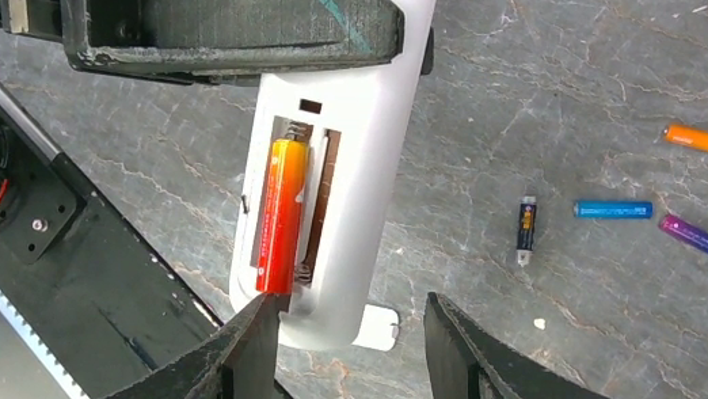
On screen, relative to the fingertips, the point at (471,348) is lower.
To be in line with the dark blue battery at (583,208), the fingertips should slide 13.9cm right.
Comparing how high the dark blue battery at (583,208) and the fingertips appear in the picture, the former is higher.
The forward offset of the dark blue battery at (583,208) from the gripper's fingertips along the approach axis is 13.2cm.
